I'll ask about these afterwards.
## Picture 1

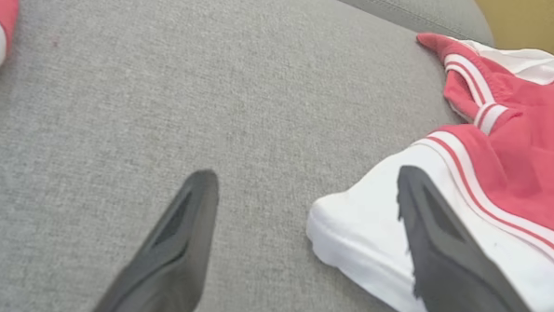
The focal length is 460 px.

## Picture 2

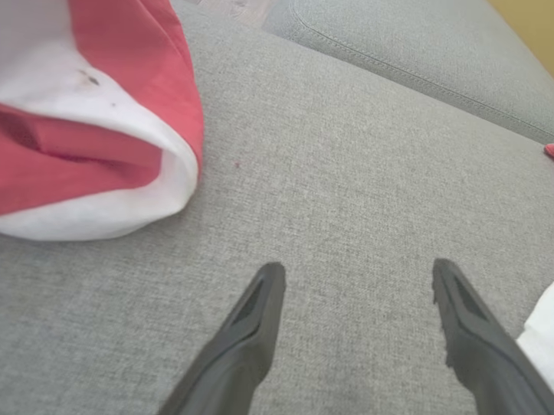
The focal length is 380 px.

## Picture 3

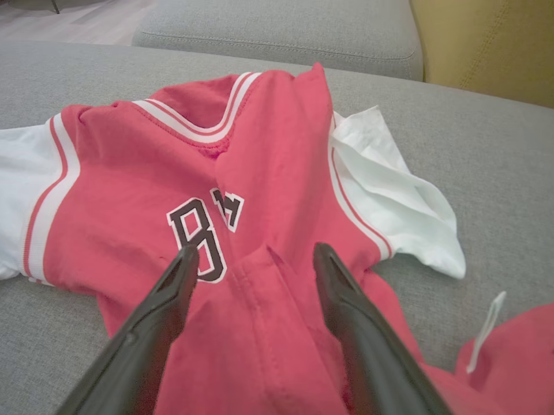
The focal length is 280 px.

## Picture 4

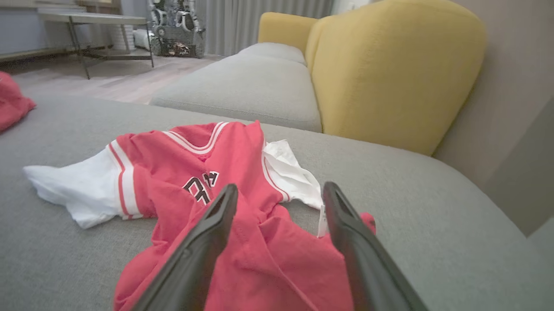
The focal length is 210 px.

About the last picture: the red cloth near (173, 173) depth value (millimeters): 262
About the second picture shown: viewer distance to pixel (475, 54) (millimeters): 534
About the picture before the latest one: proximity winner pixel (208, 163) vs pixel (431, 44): pixel (208, 163)
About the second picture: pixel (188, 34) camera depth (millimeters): 277
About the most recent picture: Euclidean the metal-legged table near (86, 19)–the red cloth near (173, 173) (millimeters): 2171
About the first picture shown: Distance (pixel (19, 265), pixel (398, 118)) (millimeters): 214
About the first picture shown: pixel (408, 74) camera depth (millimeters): 334
